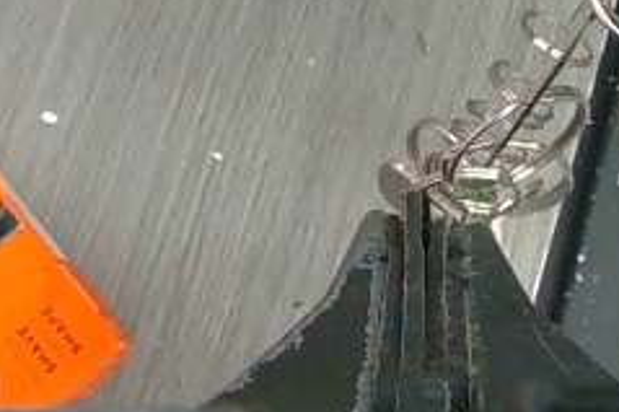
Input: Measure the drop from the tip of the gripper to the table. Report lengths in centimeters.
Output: Approximately 22.5 cm.
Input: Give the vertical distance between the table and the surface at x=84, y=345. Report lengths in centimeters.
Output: Approximately 2.3 cm.
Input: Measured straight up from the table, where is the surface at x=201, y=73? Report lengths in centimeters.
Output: Approximately 0.0 cm.
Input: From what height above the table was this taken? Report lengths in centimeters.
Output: Approximately 37.4 cm.
